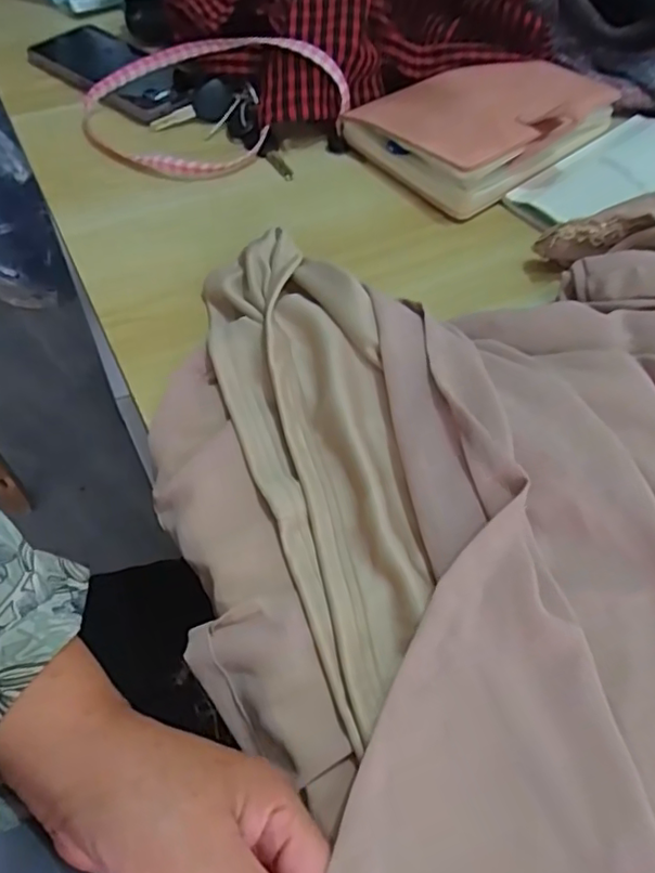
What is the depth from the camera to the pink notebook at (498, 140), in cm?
54.7
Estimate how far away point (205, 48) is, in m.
0.501
